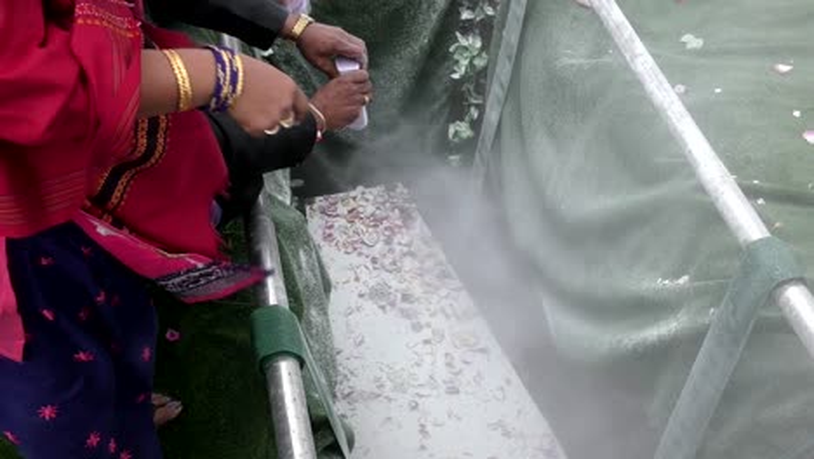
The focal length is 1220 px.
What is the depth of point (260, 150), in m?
1.56
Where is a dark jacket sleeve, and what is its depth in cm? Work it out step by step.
Pixel: (256, 159)
Endpoints: (220, 200), (312, 115)
Size in the image = √((312 - 220)² + (200 - 115)²) = 125 px
Real size ≈ 16.0 cm
Depth = focal length · real size / size in the image = 1220 · 16.0 / 125 = 156.2 cm
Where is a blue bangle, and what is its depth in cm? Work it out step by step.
Pixel: (223, 79)
Endpoints: (223, 110), (225, 49)
Size in the image = √((225 - 223)² + (110 - 49)²) = 61 px
Real size ≈ 6.3 cm
Depth = focal length · real size / size in the image = 1220 · 6.3 / 61 = 126.0 cm
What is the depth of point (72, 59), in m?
1.13
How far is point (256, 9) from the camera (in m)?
1.66
